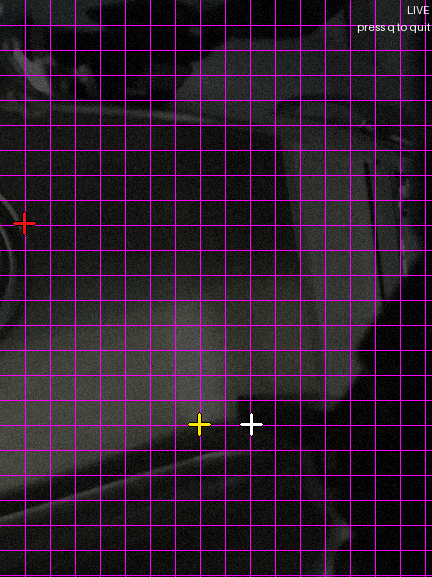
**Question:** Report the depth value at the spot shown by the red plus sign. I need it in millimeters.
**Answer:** Around 420mm.

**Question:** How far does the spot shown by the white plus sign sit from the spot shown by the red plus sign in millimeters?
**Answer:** Around 313mm.

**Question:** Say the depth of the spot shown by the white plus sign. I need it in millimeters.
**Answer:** Around 142mm.

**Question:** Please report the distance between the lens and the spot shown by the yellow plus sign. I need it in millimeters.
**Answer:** Around 453mm.

